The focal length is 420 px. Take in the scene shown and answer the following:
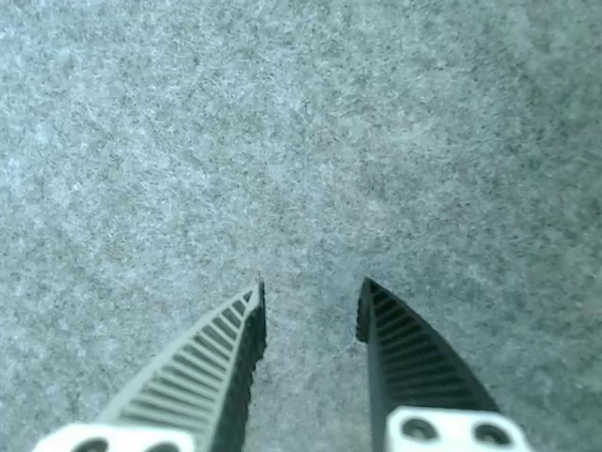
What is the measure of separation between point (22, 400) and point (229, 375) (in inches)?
5.13

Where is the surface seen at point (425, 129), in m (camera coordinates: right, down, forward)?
(0.045, -0.034, 0.151)

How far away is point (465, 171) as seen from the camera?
15.1 centimetres

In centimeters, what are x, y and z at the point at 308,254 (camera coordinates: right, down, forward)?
(0.4, 1.0, 15.7)

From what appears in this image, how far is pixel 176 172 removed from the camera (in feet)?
0.526

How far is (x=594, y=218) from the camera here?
148mm

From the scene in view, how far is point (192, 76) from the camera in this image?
15.7cm

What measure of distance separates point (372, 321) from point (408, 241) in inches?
1.95

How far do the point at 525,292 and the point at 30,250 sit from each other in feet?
0.613

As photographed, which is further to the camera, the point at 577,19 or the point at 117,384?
the point at 117,384

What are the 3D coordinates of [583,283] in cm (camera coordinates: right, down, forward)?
(10.0, 2.0, 15.0)

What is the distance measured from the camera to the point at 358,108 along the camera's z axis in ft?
0.501

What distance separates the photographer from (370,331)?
111 millimetres

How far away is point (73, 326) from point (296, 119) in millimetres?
118

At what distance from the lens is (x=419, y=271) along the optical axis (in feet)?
0.505

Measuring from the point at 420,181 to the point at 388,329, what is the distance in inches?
2.53

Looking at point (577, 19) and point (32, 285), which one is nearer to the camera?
point (577, 19)

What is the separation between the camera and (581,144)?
0.481ft

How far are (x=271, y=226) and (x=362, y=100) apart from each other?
56 mm

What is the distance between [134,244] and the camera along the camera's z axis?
16.3 cm
